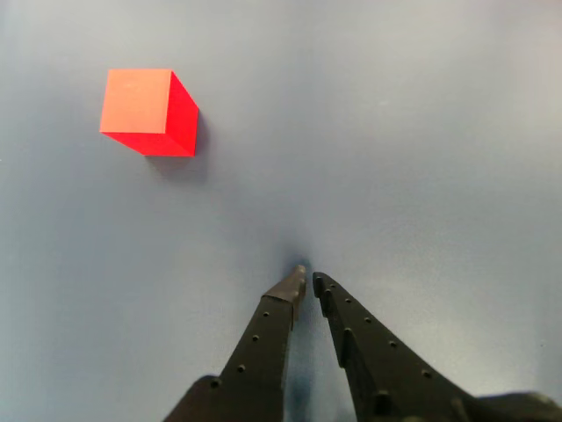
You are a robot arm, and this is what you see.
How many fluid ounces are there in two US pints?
32 fluid ounces

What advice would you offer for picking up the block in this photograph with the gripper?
Align the jaws with two opposite faces of the block and close them gently.

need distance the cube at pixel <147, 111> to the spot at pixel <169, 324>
Around 12.2 centimetres

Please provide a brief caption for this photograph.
Gripper above a plain grey surface

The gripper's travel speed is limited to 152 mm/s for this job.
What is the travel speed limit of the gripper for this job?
The gripper's travel speed is limited to 152 mm/s.

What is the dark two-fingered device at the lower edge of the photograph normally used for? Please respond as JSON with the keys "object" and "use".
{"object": "gripper", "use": "grasping and moving items"}

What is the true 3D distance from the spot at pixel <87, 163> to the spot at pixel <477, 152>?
Around 25.4 centimetres

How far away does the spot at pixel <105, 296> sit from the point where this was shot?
Around 13.4 centimetres

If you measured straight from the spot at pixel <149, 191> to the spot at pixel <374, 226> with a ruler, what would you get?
Around 14.4 centimetres

